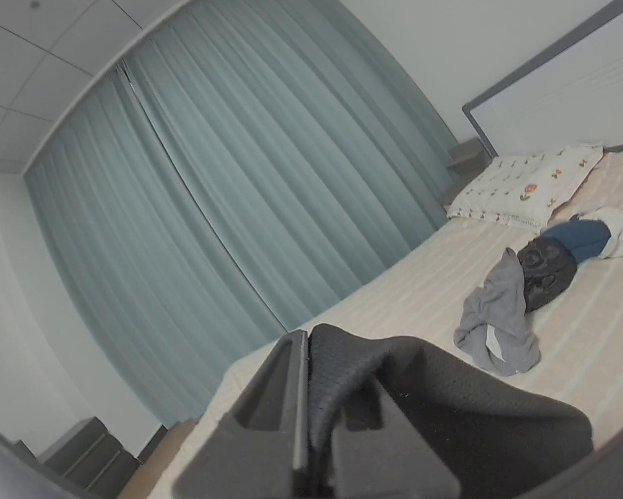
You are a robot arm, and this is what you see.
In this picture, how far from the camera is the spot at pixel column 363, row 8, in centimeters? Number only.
119.8

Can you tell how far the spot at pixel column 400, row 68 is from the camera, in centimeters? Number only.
139.9

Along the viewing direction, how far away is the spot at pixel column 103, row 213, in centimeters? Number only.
166.9

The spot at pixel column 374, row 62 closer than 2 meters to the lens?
yes

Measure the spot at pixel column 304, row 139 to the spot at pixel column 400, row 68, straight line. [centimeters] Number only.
84.1

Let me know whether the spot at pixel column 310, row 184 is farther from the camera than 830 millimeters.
yes

